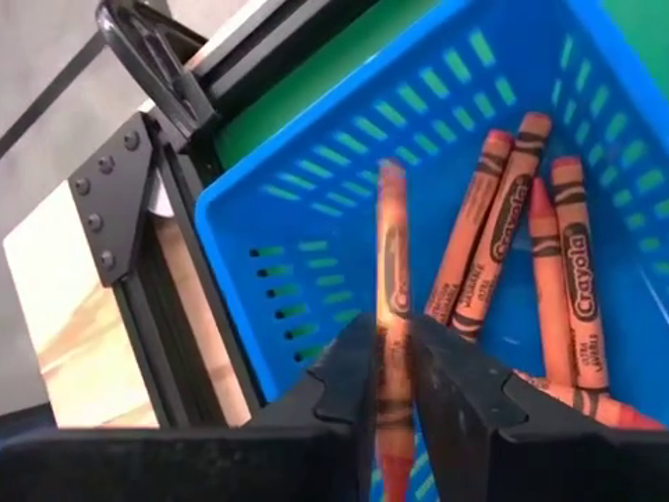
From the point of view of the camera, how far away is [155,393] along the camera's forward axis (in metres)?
0.210

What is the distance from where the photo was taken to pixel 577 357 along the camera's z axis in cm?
12.8

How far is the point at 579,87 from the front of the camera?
0.350ft

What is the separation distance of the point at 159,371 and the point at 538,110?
0.622 feet

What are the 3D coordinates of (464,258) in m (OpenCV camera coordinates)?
(0.042, 0.002, 0.144)

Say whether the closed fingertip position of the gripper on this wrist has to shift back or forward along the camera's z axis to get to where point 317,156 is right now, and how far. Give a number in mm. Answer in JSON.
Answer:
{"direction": "forward", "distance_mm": 23}

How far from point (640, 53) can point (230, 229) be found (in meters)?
0.133

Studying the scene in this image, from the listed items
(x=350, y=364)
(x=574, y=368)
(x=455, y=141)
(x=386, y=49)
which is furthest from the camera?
(x=455, y=141)

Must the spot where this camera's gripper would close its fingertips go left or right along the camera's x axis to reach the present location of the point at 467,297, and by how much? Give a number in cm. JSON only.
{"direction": "right", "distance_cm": 2.8}

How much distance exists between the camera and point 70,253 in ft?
0.893

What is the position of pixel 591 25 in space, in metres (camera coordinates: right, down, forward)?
(0.050, -0.044, 0.086)

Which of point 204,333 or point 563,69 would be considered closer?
point 563,69

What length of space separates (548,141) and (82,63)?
1.851 m

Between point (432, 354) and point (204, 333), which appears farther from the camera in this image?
point (204, 333)

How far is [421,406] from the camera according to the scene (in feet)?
0.309

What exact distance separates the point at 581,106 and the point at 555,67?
13 mm

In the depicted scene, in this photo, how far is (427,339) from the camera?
0.294 ft

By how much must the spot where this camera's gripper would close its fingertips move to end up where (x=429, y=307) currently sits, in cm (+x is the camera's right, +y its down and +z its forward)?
(1.7, -0.1, 4.1)

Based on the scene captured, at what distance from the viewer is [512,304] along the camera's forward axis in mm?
148

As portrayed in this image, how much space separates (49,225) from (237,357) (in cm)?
17.5

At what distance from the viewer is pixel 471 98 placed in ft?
0.429

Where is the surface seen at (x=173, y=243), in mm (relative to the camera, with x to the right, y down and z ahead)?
(-77, -4, 220)

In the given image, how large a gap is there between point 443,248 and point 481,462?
10.1 centimetres

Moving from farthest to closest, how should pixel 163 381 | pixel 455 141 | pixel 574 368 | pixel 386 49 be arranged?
pixel 163 381
pixel 455 141
pixel 574 368
pixel 386 49

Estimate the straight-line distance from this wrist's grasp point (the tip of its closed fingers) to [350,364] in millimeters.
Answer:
34

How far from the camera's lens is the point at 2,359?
6.277 feet
